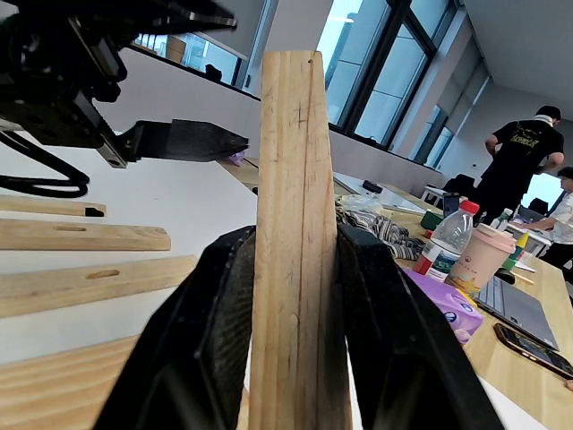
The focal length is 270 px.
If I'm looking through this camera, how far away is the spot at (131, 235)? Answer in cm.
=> 39.7 centimeters
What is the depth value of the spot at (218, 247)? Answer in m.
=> 0.073 meters
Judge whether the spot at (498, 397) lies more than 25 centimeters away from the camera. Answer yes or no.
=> yes
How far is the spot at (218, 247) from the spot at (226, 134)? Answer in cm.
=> 12.1 centimeters
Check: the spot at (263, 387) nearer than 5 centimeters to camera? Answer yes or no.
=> no
